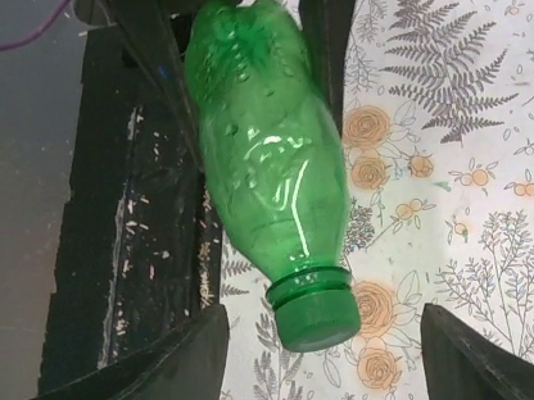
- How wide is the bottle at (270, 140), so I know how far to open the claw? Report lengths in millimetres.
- about 53 mm
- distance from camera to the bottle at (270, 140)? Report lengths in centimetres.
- about 18.6 cm
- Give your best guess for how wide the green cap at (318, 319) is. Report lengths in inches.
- about 1.1 in
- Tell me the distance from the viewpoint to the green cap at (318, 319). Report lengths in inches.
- about 6.6 in
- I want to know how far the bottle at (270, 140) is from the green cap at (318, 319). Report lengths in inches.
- about 2.7 in
